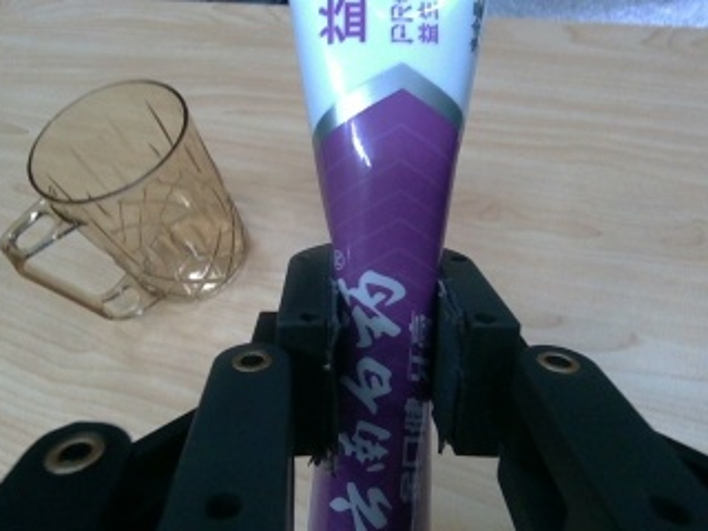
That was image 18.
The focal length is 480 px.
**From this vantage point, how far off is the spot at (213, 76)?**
15.6 inches

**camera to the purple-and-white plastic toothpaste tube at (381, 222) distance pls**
3.2 inches

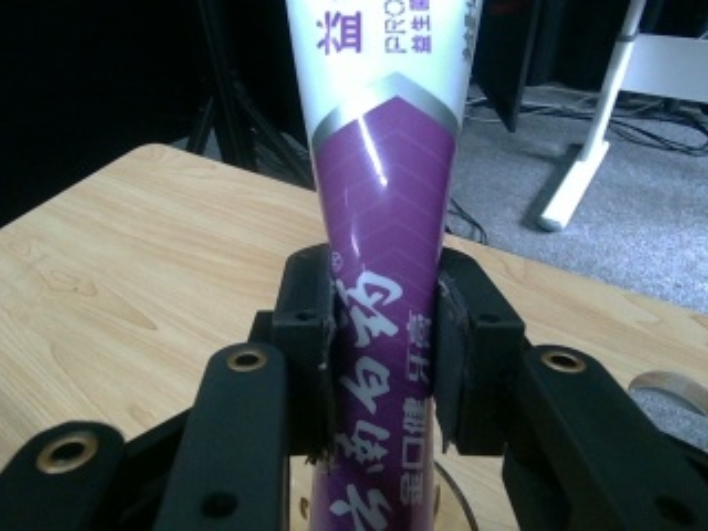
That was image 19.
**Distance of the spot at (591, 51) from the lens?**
69.1 inches

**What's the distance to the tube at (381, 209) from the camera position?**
3.3 inches

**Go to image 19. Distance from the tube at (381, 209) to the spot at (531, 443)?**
1.7 inches

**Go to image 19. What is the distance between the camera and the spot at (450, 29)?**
3.2 inches

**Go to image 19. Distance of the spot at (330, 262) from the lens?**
3.6 inches

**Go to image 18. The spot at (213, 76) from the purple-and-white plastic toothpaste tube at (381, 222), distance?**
14.5 inches

